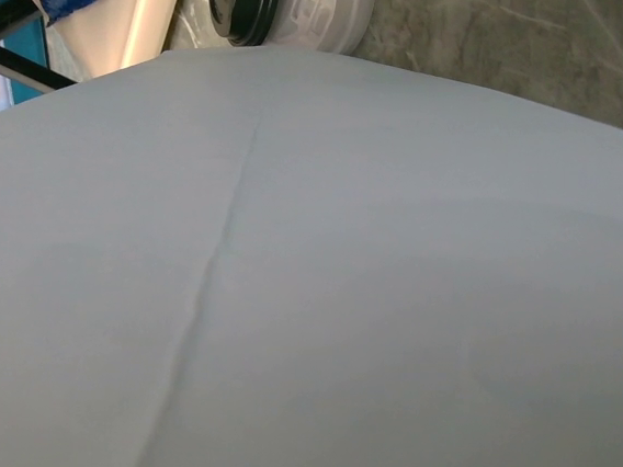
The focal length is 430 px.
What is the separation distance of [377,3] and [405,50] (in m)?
0.031

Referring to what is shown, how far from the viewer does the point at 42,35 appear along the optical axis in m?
0.501

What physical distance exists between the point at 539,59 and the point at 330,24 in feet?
0.350

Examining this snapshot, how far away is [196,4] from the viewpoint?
0.328m

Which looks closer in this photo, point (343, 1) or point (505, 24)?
point (505, 24)

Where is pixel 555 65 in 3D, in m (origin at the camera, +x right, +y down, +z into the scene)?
(0.110, -0.076, 0.189)

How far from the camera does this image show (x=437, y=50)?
0.725ft

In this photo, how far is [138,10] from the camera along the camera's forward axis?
12.72 inches

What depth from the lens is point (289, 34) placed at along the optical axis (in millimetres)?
249

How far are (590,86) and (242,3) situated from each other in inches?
7.18

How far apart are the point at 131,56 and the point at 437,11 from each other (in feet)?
0.819

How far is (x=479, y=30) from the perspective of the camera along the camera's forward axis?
0.205 metres

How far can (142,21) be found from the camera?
32.8 centimetres

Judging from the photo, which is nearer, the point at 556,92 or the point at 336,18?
the point at 556,92

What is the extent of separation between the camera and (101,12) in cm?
35.5

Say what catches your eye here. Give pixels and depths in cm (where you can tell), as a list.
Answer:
- black lid [253, 2]: 24.1 cm
- white paper bag [326, 289]

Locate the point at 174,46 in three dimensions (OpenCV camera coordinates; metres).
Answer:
(-0.114, -0.157, 0.356)
